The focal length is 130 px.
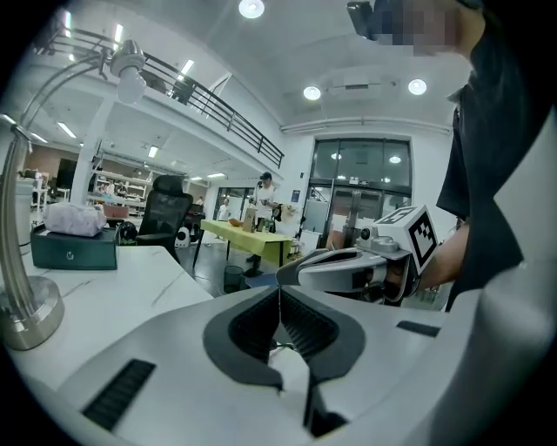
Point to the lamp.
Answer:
(26, 313)

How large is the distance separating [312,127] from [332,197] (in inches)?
108.04

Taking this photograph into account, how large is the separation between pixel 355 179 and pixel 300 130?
2781mm

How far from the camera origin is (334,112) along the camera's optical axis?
372.6 cm

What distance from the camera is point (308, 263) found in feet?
0.586

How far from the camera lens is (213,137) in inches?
98.73

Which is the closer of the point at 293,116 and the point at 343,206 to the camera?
the point at 343,206

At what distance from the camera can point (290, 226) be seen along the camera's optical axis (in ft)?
14.944

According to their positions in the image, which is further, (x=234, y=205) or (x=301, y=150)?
(x=234, y=205)

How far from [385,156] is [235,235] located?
5224mm

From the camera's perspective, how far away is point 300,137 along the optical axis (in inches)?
187.97

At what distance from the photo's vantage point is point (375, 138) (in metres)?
3.555

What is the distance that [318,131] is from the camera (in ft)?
14.172

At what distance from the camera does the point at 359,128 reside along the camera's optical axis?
3.551 meters

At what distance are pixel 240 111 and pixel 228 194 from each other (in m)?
3.827

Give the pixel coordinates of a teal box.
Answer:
(70, 247)

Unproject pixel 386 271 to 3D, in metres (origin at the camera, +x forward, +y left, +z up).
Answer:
(0.121, -0.125, -0.056)

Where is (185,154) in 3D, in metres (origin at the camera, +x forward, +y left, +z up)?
(3.234, 2.783, 2.055)

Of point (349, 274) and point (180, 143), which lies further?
point (180, 143)
